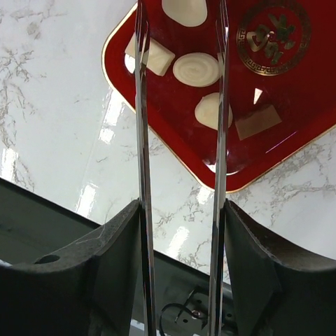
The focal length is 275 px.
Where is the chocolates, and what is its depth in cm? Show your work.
Pixel: (195, 70)
Endpoints: (173, 70), (218, 70)
Size in the image = 218 - 173 = 45 px
Physical size ≈ 3.6 cm
Depth = focal length * physical size / size in the image = 275 * 3.6 / 45 = 22.0 cm
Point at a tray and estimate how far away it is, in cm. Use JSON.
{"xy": [327, 77], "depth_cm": 21.5}
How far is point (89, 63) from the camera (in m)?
0.241
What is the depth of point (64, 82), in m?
0.252
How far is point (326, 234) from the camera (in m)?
0.272
